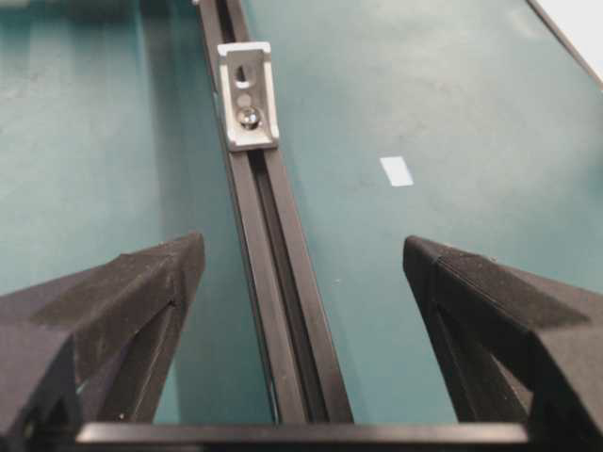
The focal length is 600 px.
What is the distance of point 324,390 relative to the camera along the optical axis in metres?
0.156

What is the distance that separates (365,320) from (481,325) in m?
0.107

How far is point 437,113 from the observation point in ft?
0.978

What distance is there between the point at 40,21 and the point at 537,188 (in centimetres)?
26.4

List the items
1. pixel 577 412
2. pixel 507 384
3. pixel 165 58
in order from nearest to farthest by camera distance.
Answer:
pixel 577 412 < pixel 507 384 < pixel 165 58

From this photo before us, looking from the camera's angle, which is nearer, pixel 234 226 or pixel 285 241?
pixel 285 241

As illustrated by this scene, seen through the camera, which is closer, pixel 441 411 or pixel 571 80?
pixel 441 411

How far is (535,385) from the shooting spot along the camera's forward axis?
0.094m

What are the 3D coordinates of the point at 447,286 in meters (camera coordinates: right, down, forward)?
(0.035, 0.015, 0.135)

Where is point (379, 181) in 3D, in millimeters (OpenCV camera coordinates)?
(39, -18, 266)

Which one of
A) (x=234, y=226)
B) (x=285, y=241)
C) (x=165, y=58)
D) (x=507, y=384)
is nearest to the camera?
(x=507, y=384)

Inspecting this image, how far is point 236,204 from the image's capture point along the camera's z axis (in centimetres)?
20.4

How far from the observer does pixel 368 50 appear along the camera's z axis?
0.327 m

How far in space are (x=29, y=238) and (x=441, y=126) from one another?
0.630 feet

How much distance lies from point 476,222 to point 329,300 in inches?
3.03

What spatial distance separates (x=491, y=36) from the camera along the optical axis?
0.345 meters

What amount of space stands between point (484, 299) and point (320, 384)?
0.060 metres

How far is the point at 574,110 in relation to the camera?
308mm

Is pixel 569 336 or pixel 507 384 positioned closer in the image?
pixel 569 336

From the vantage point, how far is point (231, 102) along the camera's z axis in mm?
220

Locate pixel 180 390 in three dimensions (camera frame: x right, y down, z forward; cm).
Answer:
(-3.6, 5.5, 19.6)

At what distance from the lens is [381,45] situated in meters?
0.330

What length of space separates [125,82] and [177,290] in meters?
0.176
